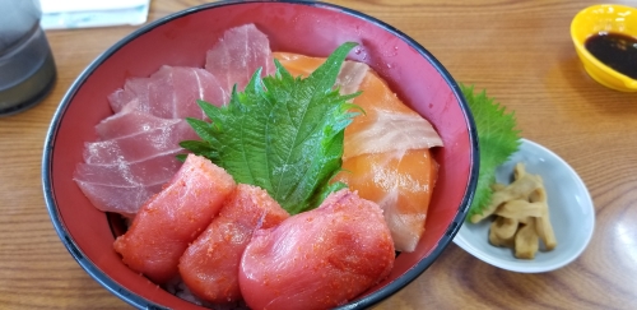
Please report the distance between the lens and the green shiso leaf at (282,133).
a: 60 cm b: 31 cm
=> b: 31 cm
What is the distance between the point at (31,144) and the green shiso leaf at (282,133), measured point to point?
a: 26 cm b: 15 cm c: 45 cm d: 9 cm
=> b: 15 cm
what's the real distance the point at (632,130) to the point at (268,15)
a: 20 cm b: 12 cm
=> a: 20 cm
Is the point at (131,65) more remote from the camera than the point at (632,130)?
a: No b: Yes
=> a: No
Could you estimate how far the point at (268,15) is from the camera?
a: 11 cm b: 20 cm c: 36 cm d: 6 cm
=> c: 36 cm
distance camera the point at (31,144)
a: 39 cm b: 26 cm
=> a: 39 cm
